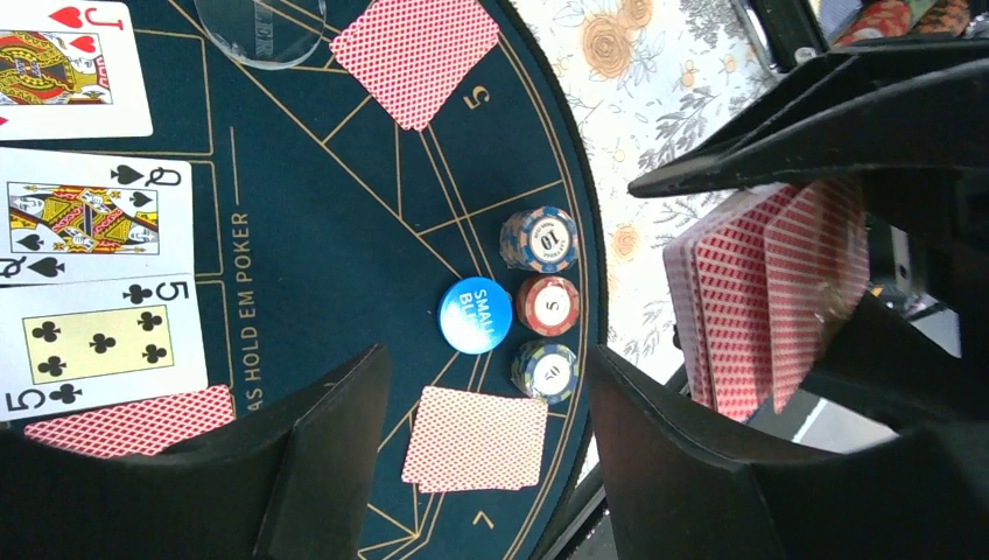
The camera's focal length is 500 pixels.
Input: is the top card seen at (74, 96) too far away for the fingertips if they can only reach 40 cm?
Output: no
Input: Down or up in the picture: which way must the lead card seen at (100, 349) go to end up at the top card seen at (74, 96)?
Output: up
Input: Hey, can you tell whether the gripper is left or right of the red-backed card seen at (142, 426) in this picture?
Output: right
Input: Looking at this photo, which direction (right or left) should the gripper shift to avoid the lead card seen at (100, 349)?
Output: right
